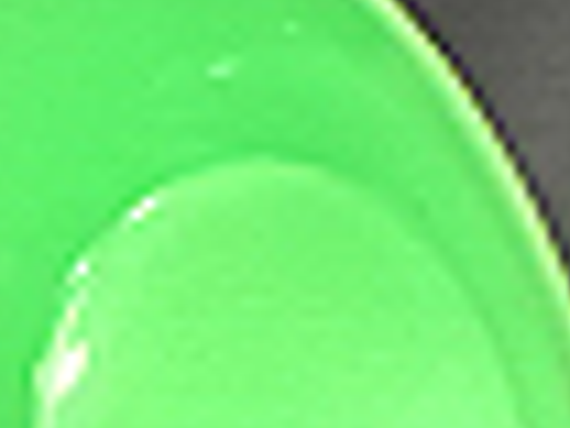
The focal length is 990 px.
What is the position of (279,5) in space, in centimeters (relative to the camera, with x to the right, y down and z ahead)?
(-0.1, -3.1, 14.6)

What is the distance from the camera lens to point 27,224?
19.1 centimetres

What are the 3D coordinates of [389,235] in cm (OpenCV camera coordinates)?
(1.7, 0.3, 15.9)

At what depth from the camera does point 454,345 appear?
6.05 inches

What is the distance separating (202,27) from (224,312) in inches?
1.94

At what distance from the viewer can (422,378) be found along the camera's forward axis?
0.513 feet

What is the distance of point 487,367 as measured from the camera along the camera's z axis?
0.150 metres

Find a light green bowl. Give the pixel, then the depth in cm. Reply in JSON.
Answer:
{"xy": [60, 290], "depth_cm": 19.5}

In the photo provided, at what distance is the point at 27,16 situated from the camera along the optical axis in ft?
0.564

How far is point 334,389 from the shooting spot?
6.45 inches

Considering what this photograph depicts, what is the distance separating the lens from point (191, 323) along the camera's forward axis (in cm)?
18.0

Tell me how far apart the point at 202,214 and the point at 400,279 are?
41 mm

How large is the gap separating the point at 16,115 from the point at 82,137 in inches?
0.46

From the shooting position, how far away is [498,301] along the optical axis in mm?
133

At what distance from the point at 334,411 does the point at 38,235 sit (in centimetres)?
6.6
